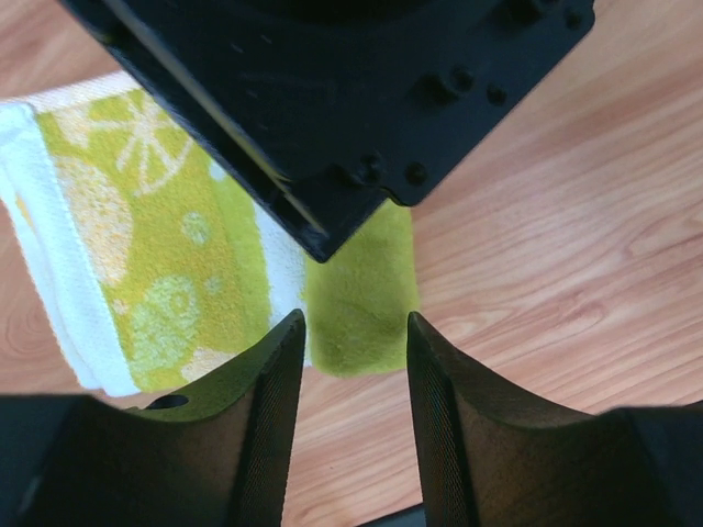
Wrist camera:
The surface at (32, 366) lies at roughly 8.3 inches from the camera.
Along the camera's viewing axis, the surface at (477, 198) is 6.5 inches out.
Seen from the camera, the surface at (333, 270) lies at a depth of 6.1 inches.
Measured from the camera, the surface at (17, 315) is 8.0 inches away.
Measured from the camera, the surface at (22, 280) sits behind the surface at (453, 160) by 5.0 inches.
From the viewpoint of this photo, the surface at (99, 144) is 6.6 inches away.
